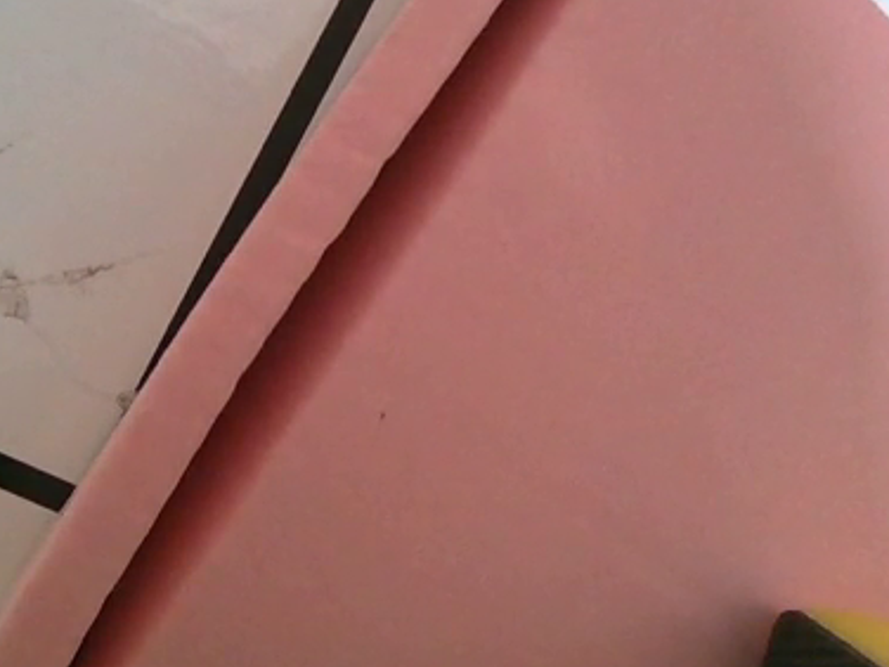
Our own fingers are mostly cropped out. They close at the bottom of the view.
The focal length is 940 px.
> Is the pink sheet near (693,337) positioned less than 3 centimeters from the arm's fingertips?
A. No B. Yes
A
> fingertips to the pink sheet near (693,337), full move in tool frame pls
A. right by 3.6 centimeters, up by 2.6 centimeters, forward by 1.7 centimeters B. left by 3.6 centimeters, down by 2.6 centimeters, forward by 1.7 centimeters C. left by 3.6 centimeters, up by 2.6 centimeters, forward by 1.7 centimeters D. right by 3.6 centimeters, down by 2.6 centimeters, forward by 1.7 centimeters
A
